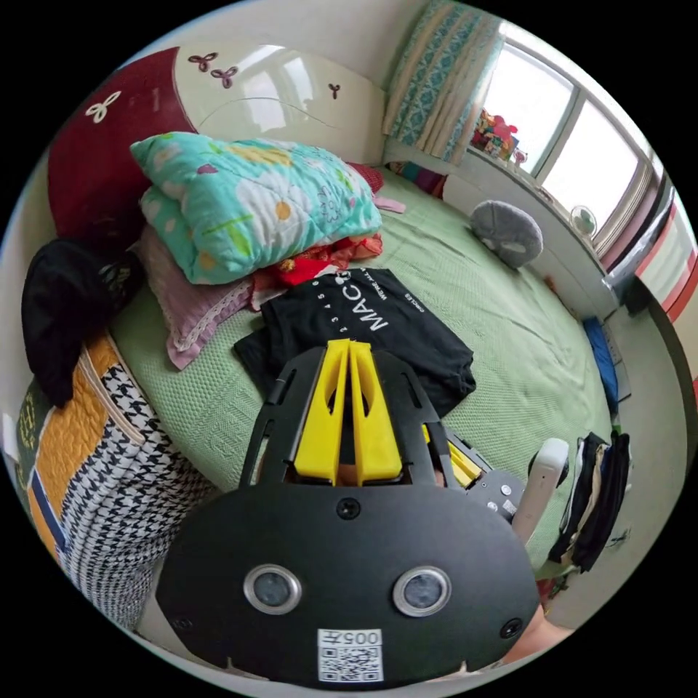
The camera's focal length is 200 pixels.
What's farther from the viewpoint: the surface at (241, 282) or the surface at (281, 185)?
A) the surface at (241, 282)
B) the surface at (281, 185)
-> A)
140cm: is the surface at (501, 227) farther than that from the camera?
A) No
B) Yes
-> A)
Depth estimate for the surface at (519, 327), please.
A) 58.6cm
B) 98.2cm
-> A)
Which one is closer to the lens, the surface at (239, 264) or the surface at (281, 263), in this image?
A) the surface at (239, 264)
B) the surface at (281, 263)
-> A)
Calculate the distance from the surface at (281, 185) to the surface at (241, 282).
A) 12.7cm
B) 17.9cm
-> B)
